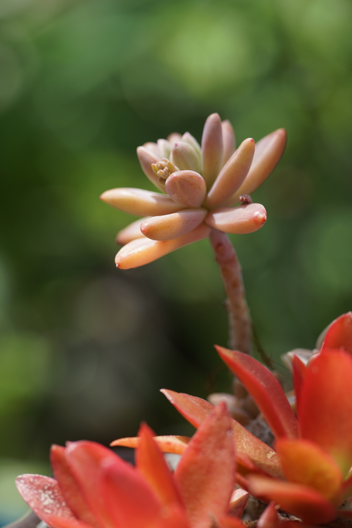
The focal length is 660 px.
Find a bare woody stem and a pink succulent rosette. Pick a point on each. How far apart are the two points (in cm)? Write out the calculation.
Bare woody stem: at (232, 291), depth ≈ 18.2 cm
Pink succulent rosette: at (194, 191), depth ≈ 16.6 cm
Difference across the image ≈ 2.8 cm
Depth difference = 18.2 - 16.6 = 1.6 cm
Total distance = √(difference across the image² + depth difference²) = √(2.8² + 1.6²) = 3.2 cm
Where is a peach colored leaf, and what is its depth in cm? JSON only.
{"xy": [155, 248], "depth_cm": 16.4}
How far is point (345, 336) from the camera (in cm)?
14.6
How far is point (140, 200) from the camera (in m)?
0.18
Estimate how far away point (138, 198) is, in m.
0.18
